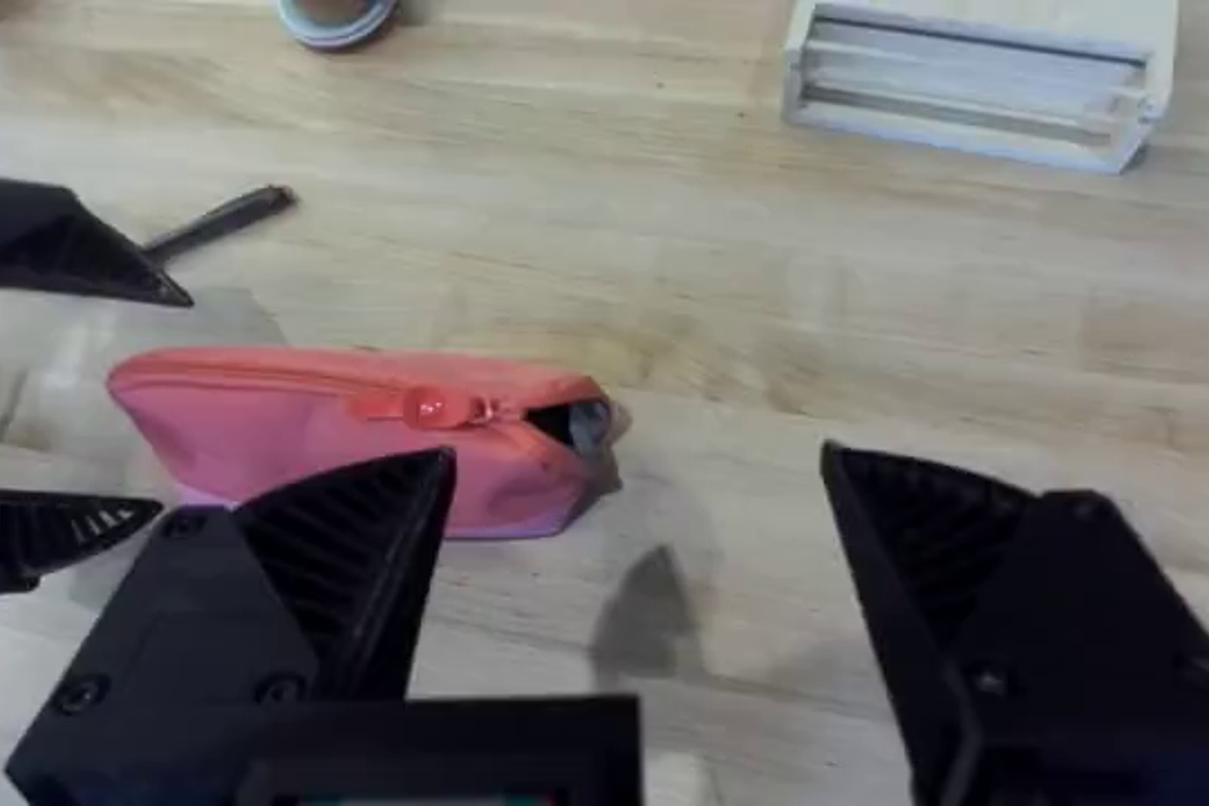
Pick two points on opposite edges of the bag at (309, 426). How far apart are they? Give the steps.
Actual span ≈ 22.6 cm
Opposite edges: (119, 403), (606, 464)
Span in the image = √((606 − 119)² + (464 − 403)²) = 491 px
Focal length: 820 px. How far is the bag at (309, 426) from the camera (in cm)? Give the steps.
Distance = focal length × actual span ÷ span in the image = 820 × 22.6 ÷ 491 = 37.7 cm
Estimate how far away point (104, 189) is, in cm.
51.9
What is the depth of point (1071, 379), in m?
0.40
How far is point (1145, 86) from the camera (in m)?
0.39
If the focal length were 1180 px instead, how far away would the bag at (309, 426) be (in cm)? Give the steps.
Distance = focal length × actual span ÷ span in the image = 1180 × 22.6 ÷ 491 = 54.3 cm
